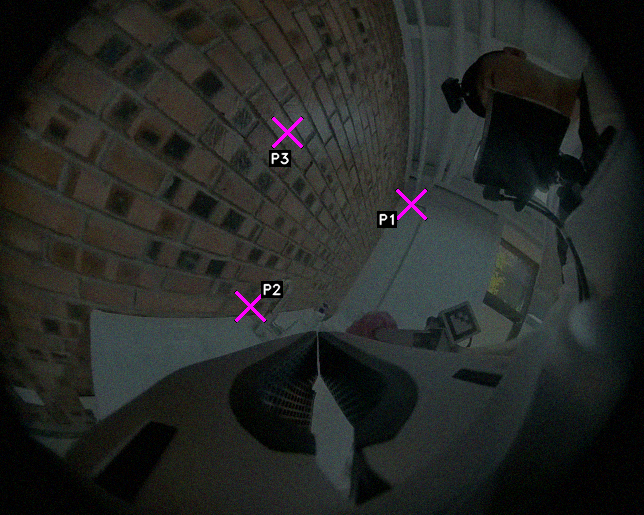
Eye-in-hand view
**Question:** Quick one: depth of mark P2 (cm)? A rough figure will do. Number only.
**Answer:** 50

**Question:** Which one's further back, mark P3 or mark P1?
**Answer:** mark P1

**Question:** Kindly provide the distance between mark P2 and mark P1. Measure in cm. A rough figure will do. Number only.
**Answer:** 208

